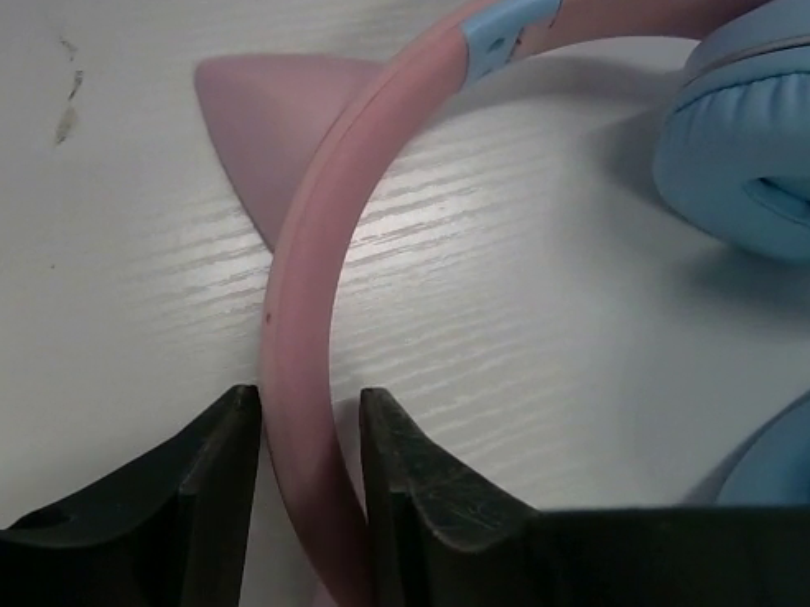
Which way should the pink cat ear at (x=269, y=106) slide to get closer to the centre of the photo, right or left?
right
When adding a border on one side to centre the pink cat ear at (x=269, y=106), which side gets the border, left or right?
left
